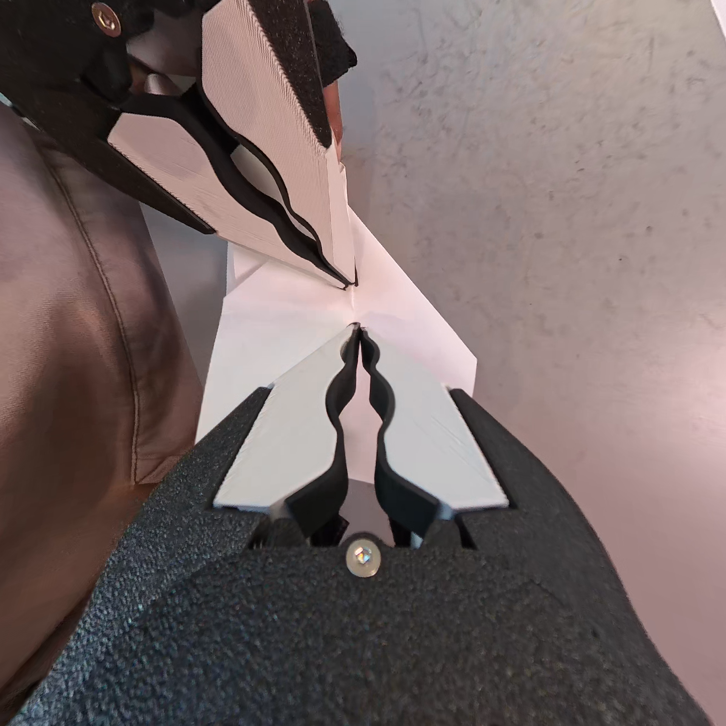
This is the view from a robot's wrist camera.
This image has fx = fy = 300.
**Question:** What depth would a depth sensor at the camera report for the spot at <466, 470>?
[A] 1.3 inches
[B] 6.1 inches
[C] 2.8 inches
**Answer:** C

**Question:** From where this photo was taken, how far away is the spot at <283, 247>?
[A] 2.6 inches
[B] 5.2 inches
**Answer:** B

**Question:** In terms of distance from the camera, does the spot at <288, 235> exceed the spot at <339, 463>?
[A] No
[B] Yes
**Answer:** B

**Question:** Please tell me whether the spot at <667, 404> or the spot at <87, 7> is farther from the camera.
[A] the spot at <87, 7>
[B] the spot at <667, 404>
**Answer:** B

